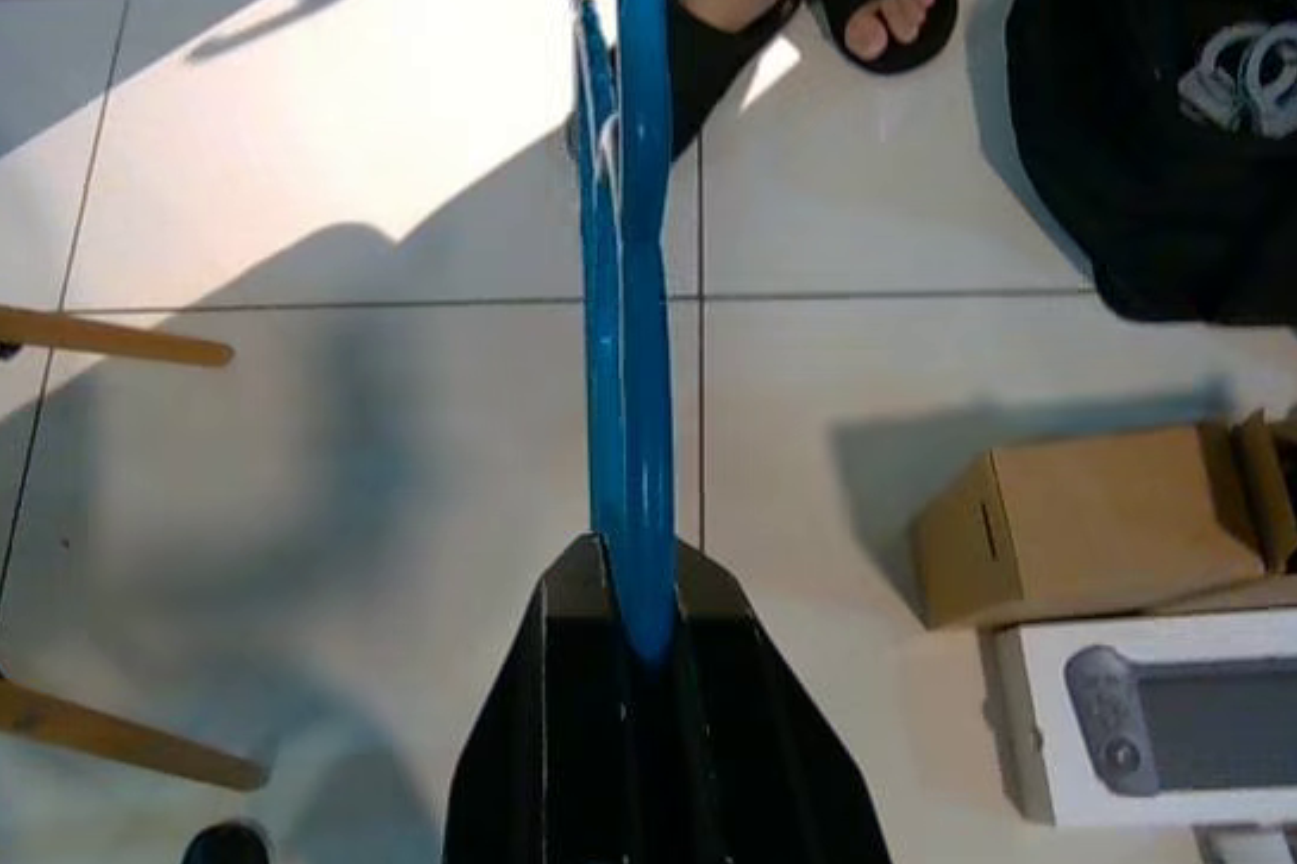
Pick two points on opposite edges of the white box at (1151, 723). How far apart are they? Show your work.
True size ≈ 11.9 cm
Opposite edges: (1149, 620), (1154, 825)
Size in pixels = √((1154 − 1149)² + (825 − 620)²) = 205 px
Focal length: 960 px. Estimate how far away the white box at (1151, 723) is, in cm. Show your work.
Depth = focal length × true size / size in pixels = 960 × 11.9 / 205 = 55.7 cm
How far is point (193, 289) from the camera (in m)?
0.840
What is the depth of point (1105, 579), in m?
0.481
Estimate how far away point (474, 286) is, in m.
0.800
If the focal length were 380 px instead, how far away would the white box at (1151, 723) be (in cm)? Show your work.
Depth = focal length × true size / size in pixels = 380 × 11.9 / 205 = 22.1 cm
